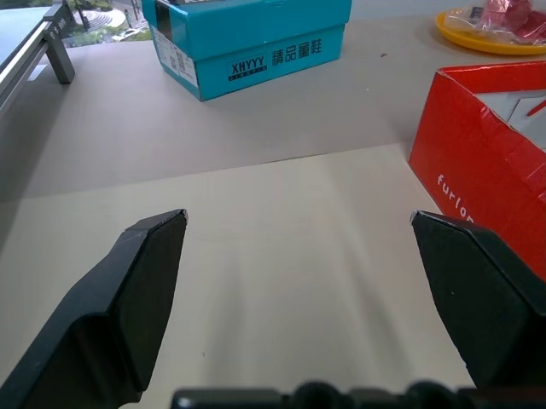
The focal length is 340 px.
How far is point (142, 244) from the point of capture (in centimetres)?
7.4

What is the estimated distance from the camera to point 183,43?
0.351 metres

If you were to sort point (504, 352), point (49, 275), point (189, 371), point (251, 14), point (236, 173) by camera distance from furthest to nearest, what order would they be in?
point (251, 14) > point (236, 173) > point (49, 275) > point (189, 371) > point (504, 352)

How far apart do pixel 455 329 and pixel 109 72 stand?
51.0cm

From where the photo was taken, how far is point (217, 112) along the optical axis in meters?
0.367

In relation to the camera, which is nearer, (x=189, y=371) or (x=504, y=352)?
(x=504, y=352)

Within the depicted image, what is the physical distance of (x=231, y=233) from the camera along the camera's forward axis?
0.766 feet

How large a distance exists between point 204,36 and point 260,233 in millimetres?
228

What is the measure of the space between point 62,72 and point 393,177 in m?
0.421

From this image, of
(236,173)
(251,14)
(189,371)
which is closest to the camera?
(189,371)

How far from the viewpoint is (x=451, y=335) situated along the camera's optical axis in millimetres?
81

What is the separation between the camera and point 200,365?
0.166 metres

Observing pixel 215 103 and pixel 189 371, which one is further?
pixel 215 103

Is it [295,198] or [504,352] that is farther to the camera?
[295,198]

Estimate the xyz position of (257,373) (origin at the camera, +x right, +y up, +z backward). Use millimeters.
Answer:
(-8, -82, -162)

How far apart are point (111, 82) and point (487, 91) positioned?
420mm

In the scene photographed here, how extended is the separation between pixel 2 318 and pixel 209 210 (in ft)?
0.456

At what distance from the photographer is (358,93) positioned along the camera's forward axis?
390 millimetres

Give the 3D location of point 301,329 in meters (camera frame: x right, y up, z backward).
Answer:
(0.015, -0.067, -0.178)

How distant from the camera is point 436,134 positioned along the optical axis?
246 millimetres

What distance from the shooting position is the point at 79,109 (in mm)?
382

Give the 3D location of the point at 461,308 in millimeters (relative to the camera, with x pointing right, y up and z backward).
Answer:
(44, -24, -78)
